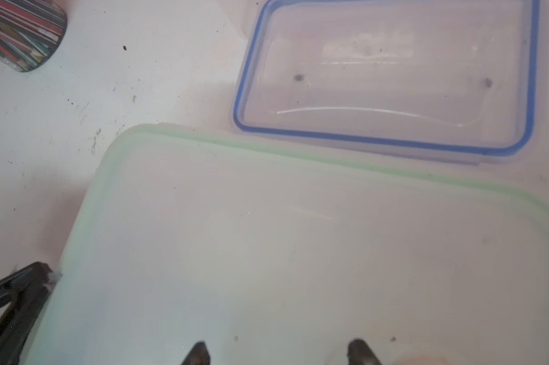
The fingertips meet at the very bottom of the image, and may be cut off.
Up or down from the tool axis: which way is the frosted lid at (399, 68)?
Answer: Go up.
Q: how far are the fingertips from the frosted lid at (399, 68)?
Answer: I estimate 17.6 centimetres.
